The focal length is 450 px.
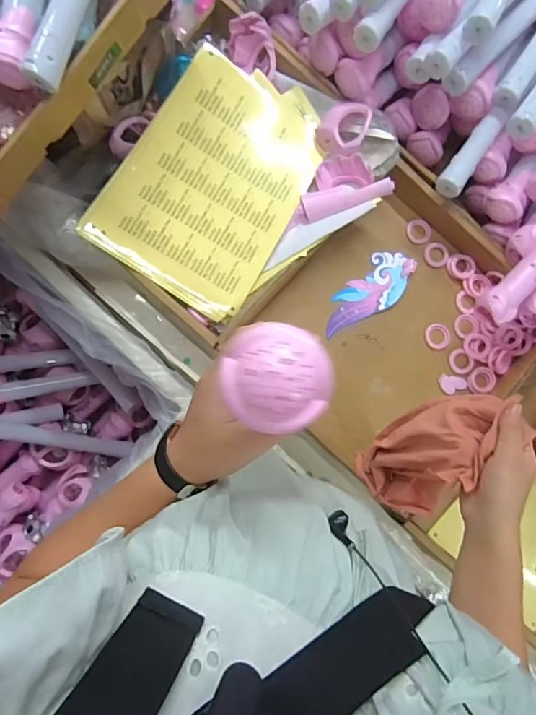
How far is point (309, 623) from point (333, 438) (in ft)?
1.33

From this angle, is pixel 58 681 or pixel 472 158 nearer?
pixel 58 681

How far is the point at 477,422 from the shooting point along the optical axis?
463 mm

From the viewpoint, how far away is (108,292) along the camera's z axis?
0.65 m

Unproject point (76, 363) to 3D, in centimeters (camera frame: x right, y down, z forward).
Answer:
(-35.9, 1.3, 85.5)

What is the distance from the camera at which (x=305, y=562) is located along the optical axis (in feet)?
0.88

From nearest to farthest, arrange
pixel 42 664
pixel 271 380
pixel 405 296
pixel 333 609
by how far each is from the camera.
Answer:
pixel 42 664
pixel 271 380
pixel 333 609
pixel 405 296

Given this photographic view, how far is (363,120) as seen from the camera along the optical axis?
0.63 m

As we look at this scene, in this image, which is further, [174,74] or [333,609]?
[174,74]

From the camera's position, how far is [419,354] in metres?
0.67

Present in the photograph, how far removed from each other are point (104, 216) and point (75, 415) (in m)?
0.45

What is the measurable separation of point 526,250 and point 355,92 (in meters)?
0.32

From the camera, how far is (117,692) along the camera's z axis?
0.550 feet

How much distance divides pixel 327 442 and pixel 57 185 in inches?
19.08

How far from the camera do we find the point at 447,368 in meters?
0.66

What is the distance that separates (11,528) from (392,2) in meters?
0.95

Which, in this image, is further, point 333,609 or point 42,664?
point 333,609

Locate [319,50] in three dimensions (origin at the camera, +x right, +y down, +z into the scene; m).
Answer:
(0.070, -0.416, 0.631)

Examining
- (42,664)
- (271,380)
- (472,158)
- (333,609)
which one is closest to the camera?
(42,664)

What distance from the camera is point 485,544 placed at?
0.40m

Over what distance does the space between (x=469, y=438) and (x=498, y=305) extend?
0.21 meters

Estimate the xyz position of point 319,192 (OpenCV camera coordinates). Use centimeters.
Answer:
(7.2, -22.5, 62.7)

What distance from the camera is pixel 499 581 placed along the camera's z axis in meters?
0.39
